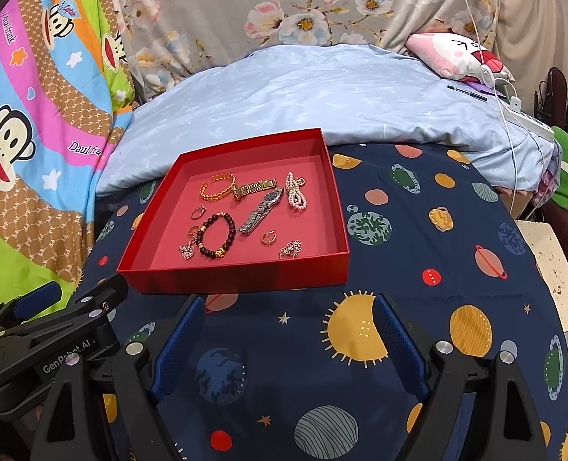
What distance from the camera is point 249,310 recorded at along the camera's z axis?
222 millimetres

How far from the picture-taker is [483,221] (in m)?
0.238

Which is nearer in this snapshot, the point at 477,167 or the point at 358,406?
the point at 358,406

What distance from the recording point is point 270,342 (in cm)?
19.9

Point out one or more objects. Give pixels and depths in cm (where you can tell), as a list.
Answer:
- grey floral sheet (287,4)
- pale blue quilt (327,95): 50.1 cm
- dark blue planet-print cloth (425,245): 23.4 cm
- pink plush pillow (457,55)

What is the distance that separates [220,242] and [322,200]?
5.38 inches

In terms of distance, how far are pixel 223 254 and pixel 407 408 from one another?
243 mm

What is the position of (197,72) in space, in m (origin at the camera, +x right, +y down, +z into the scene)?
(-0.412, -0.744, 0.927)

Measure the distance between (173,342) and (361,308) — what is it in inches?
6.81

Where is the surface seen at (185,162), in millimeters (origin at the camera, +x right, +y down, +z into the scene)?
(-171, -118, 389)

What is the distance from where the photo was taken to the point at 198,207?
346 mm

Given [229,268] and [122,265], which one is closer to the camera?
[229,268]

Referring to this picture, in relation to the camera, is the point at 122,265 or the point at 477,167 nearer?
the point at 122,265

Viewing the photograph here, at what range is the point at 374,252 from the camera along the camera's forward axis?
240 mm

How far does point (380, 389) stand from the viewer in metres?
0.154

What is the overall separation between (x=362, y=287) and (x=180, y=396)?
0.661 feet

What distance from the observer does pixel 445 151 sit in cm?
35.2

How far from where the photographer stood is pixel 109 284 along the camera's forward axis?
0.124 m
